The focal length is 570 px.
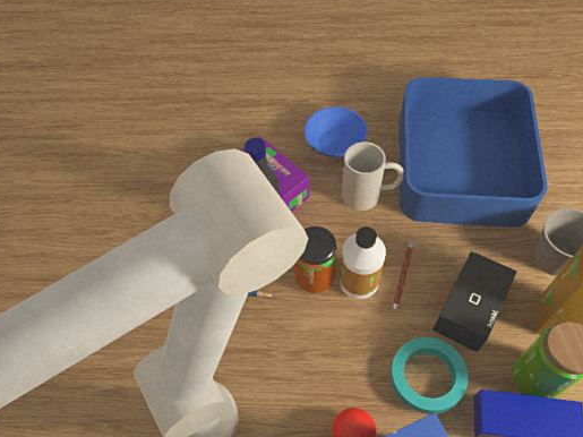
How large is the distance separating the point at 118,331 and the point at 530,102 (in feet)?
2.88

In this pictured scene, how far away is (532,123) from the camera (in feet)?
3.35

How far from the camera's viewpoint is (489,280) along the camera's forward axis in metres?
0.88

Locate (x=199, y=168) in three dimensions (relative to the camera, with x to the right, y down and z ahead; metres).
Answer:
(-0.074, -0.040, 0.457)

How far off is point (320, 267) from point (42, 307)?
1.628ft

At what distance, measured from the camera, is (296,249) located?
47.0 centimetres

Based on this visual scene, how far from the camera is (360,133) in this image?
3.599 feet

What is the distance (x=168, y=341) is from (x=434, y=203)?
53.9 centimetres

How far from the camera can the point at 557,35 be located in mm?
1246

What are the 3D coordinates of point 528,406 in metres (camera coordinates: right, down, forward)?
(0.331, 0.264, 0.796)

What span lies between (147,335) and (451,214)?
1.797ft

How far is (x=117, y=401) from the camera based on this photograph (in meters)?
0.86

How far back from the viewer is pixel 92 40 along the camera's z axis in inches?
50.86

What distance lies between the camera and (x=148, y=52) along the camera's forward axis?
1264mm

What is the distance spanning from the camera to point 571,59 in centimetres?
120.8

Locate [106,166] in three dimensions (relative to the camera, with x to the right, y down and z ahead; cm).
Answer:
(-35.8, -10.0, 109.8)
